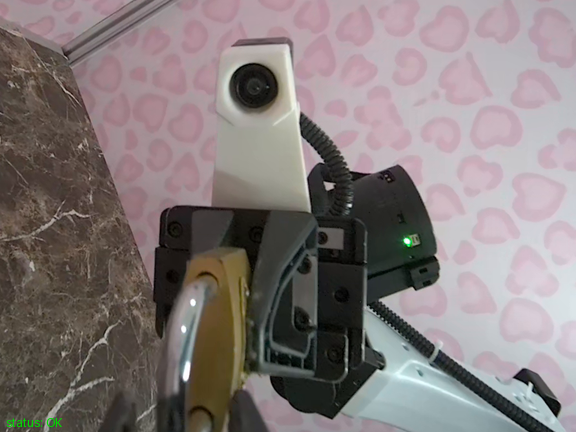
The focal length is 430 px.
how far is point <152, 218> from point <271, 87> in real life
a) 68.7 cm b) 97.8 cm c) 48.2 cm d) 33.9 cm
a
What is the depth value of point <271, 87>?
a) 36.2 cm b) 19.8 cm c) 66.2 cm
b
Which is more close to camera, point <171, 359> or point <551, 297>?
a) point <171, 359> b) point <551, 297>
a
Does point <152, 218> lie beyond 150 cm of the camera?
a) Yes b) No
b
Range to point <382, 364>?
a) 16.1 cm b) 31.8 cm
b
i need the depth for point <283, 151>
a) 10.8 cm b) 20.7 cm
b
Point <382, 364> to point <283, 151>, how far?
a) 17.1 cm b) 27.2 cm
a
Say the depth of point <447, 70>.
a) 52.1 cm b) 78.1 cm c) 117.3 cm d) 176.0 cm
b
